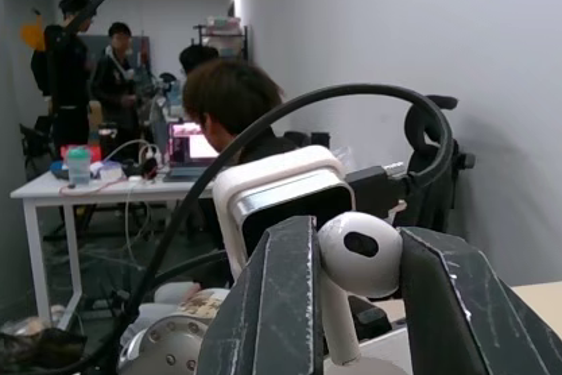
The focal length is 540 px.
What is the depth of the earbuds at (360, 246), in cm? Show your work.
Real span: about 1.6 cm
Opposite edges: (360, 212), (360, 296)
Span in the image = 296 - 212 = 84 px
Distance = focal length * real span / span in the image = 540 * 1.6 / 84 = 10.3 cm
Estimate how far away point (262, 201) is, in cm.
17.3
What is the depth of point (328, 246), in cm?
9.9
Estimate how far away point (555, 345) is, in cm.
6.5
